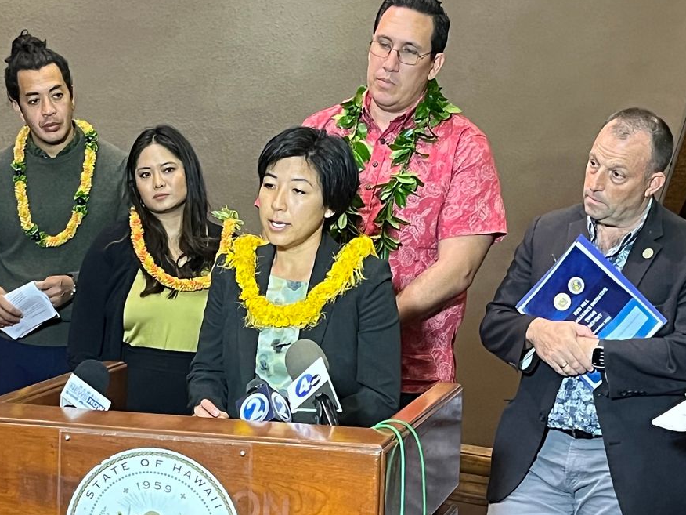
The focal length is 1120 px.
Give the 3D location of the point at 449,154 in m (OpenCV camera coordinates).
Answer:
(0.27, -0.26, 2.85)

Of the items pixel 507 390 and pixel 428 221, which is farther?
pixel 507 390

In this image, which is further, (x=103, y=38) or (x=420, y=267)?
(x=103, y=38)

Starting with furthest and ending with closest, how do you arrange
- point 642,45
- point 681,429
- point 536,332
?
1. point 642,45
2. point 536,332
3. point 681,429

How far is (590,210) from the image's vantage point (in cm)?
271

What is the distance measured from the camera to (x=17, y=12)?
16.4ft

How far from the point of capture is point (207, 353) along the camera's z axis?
2.32 m

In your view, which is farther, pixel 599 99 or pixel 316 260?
pixel 599 99

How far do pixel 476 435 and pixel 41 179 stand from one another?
234cm

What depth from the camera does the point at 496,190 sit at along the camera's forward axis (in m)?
2.86

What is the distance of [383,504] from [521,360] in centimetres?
115

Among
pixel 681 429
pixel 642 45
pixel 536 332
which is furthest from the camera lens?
pixel 642 45

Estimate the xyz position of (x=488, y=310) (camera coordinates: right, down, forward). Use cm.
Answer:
(37, 14, 291)

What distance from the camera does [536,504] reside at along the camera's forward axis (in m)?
2.74

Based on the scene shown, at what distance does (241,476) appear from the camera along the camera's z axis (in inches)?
66.5

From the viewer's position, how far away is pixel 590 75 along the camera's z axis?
4.80 m

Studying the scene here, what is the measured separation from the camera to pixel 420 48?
2807 mm

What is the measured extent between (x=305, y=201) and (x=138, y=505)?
78cm

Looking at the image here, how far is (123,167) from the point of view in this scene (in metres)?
3.50

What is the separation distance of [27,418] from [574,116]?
350 cm

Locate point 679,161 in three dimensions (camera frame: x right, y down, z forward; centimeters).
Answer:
(132, -38, 444)

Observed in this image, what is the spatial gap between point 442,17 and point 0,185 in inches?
59.0

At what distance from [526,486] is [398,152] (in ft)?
2.91
